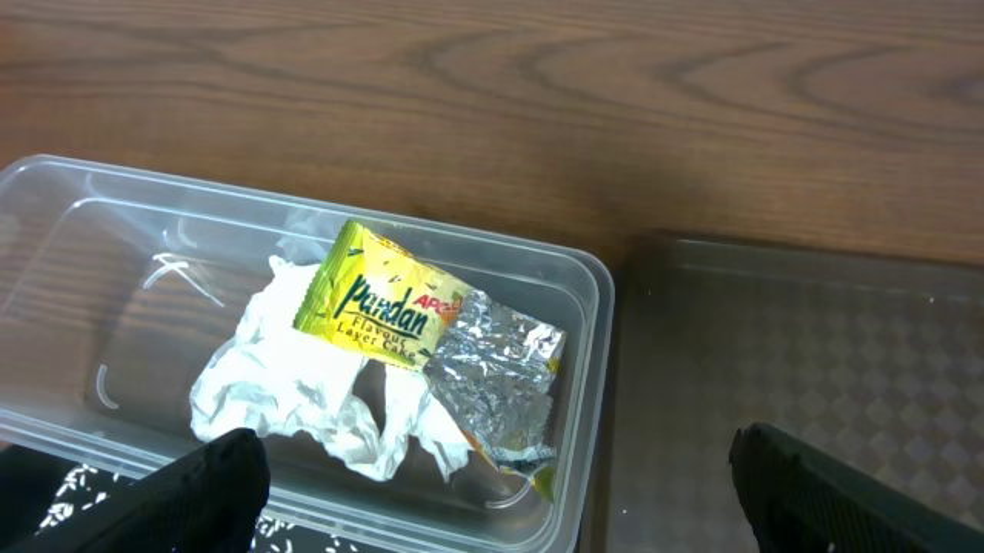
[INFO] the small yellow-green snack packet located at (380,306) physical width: 6.4cm.
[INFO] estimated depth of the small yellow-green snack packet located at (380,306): 24.1cm.
